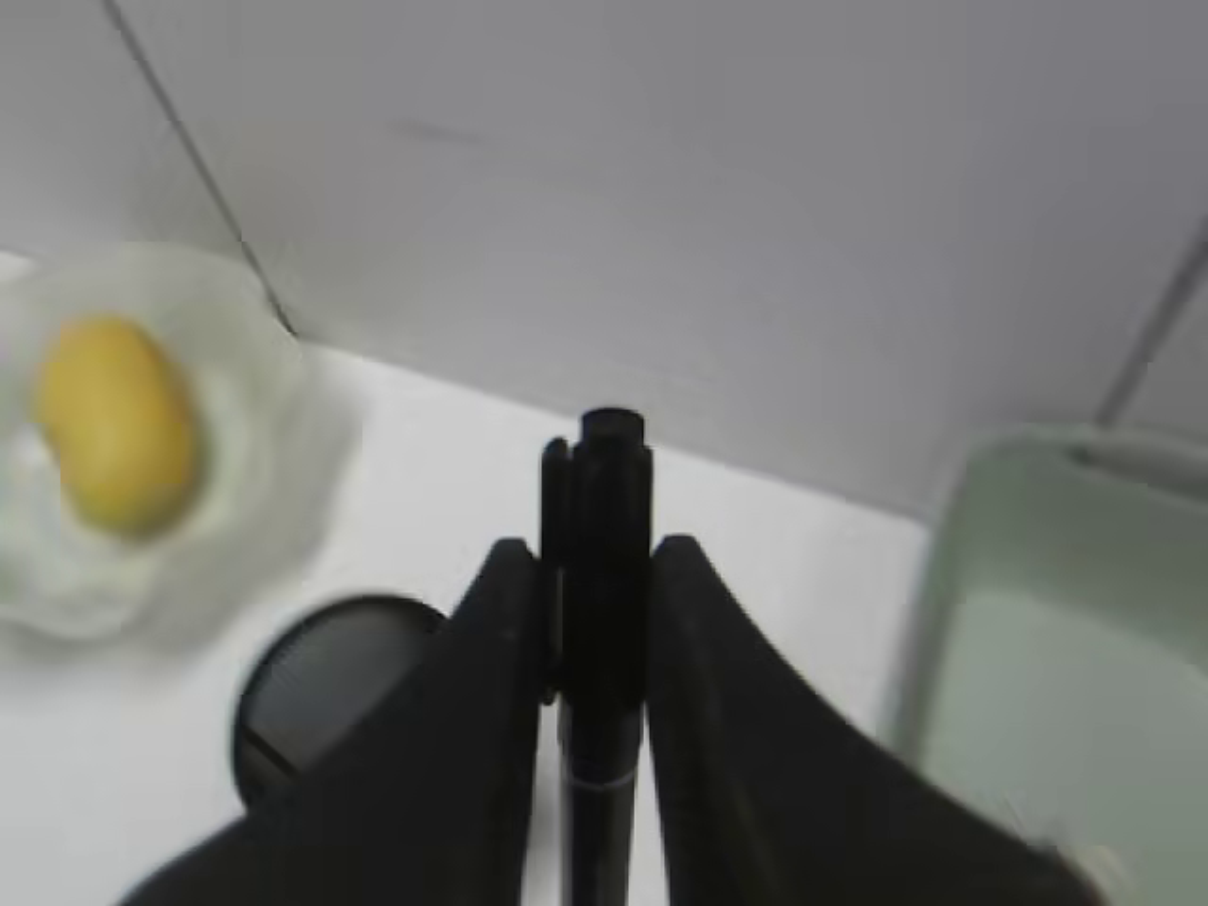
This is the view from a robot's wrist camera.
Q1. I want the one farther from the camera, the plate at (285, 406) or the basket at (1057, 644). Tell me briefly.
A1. The plate, I'd say.

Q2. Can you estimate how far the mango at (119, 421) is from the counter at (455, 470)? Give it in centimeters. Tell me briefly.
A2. Around 14.7 cm.

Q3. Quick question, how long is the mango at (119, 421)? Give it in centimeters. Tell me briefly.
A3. Roughly 10.4 cm at its longest.

